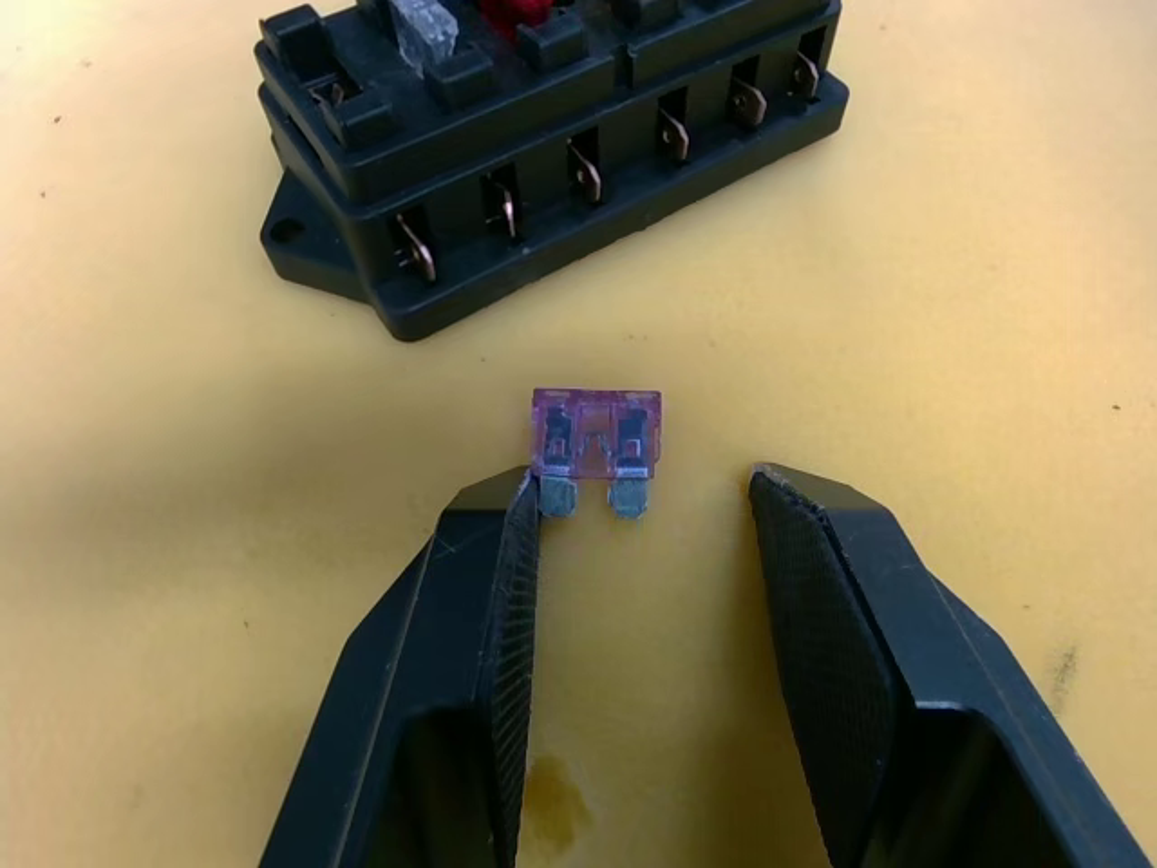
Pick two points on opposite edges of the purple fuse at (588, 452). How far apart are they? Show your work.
Physical span ≈ 1.8 cm
Edges: (533, 452), (659, 454)
Span in pixels = √((659 − 533)² + (454 − 452)²) = 126 px
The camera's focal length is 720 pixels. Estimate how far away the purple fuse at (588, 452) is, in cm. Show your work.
Depth = focal length × physical span / span in pixels = 720 × 1.8 / 126 = 10.3 cm
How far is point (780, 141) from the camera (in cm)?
12.9
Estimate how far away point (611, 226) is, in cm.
12.1
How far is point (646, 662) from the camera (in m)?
0.09
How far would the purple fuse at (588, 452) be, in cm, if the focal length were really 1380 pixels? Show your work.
Depth = focal length × physical span / span in pixels = 1380 × 1.8 / 126 = 19.7 cm
